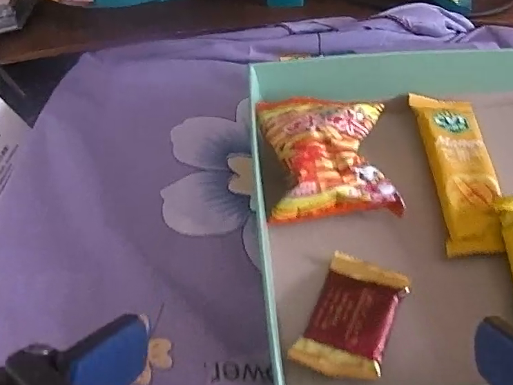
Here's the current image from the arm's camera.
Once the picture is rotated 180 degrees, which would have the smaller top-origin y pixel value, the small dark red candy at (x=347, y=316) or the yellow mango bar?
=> the small dark red candy
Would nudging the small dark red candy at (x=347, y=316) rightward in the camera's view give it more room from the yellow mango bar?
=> no
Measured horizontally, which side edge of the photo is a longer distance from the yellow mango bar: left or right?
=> left
